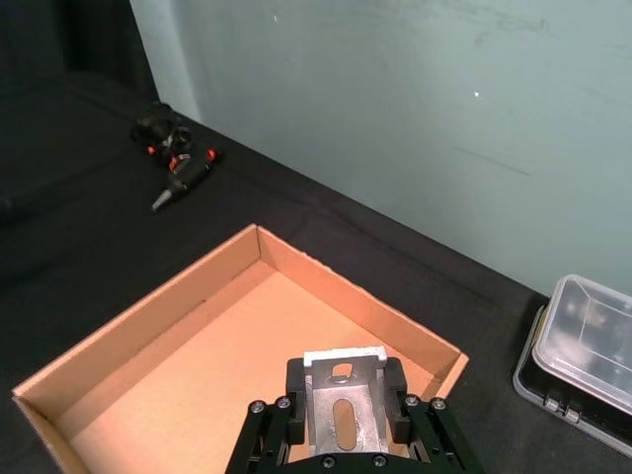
| the spot at pixel x=446, y=178 depth beyond the spot at pixel x=115, y=118 | 103 millimeters |
| relative depth the spot at pixel x=405, y=60 wrt the angle iron at x=341, y=416 | 438 millimeters |
| the spot at pixel x=330, y=286 observed depth | 314 millimeters |
| further back: the spot at pixel x=325, y=249 or the spot at pixel x=582, y=104 | The spot at pixel x=582, y=104 |
| the spot at pixel x=616, y=219 depth (from camera) | 515 millimeters |
